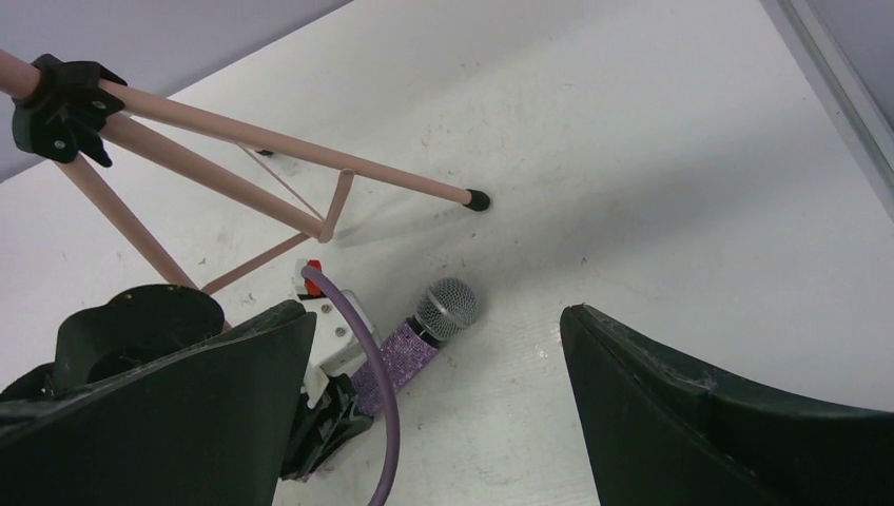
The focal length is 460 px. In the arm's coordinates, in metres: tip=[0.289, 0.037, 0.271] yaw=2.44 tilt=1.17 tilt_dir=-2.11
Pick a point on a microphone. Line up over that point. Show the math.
Microphone: at (445, 315)
Where the gripper would land: (550, 351)
Error right in the image ≈ -0.079 m
Error up in the image ≈ 0.028 m
Image right, in the arm's axes = (cos(yaw), sin(yaw)) = (cos(2.44), sin(2.44)) = (-0.764, 0.645)
Image up, in the arm's axes = (-sin(yaw), cos(yaw)) = (-0.645, -0.764)
Move = error right × image right + error up × image up = -0.079 × (-0.764, 0.645) + 0.028 × (-0.645, -0.764) = (0.042, -0.072) m
Target = tip + move = (0.289, 0.037) + (0.042, -0.072) = (0.331, -0.035) m
Distance to move = √(0.042² + (-0.072)²) = 0.083 m
Lined up before moving (within 0.02 m)? 0.083 ≥ 0.02, so no
